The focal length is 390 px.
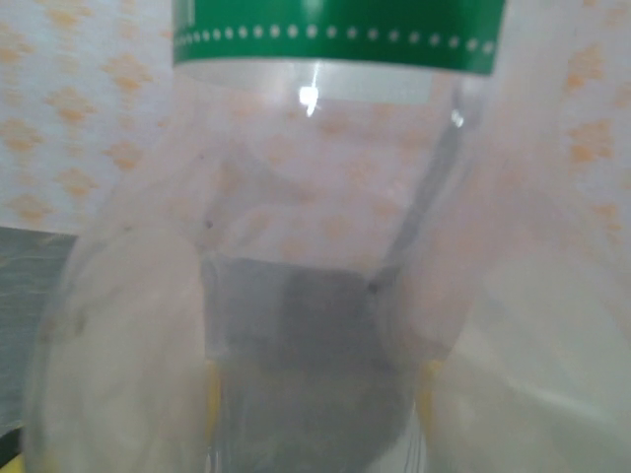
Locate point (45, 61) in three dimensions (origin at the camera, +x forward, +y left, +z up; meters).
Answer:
(0.491, 0.352, 0.221)

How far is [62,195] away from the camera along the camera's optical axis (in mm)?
601

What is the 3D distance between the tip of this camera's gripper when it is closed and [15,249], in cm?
67.3

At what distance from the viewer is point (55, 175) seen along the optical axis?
0.581 metres

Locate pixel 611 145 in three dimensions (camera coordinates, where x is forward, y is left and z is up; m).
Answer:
(0.387, -0.296, 0.089)

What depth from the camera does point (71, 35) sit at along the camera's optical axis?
0.478 metres

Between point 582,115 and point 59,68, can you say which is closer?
point 582,115

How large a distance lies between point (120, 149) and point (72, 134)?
0.065 m

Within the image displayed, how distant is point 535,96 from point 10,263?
2.460 feet

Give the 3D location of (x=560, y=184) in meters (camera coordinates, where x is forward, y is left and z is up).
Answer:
(0.436, -0.275, 0.055)

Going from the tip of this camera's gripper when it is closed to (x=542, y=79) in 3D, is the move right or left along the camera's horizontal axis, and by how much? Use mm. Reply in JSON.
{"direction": "right", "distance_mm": 266}

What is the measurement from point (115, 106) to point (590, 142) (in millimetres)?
595

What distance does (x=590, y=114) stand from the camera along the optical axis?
0.415 meters

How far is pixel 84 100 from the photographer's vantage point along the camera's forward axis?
525mm

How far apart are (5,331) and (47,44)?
0.365m

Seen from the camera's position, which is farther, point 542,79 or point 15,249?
point 15,249

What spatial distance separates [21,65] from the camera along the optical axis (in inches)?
19.28

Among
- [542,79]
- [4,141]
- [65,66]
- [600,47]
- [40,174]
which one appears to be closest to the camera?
[600,47]

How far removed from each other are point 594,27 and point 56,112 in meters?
0.681

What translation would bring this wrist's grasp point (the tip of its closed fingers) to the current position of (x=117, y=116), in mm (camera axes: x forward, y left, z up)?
(450, 287, 201)

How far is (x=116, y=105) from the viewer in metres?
0.535

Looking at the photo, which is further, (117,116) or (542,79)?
(117,116)

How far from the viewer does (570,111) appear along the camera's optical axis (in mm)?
439

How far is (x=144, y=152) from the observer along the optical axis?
57.9 centimetres

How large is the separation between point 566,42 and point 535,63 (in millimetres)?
42

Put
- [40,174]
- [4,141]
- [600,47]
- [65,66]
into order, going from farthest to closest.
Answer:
[40,174]
[4,141]
[65,66]
[600,47]
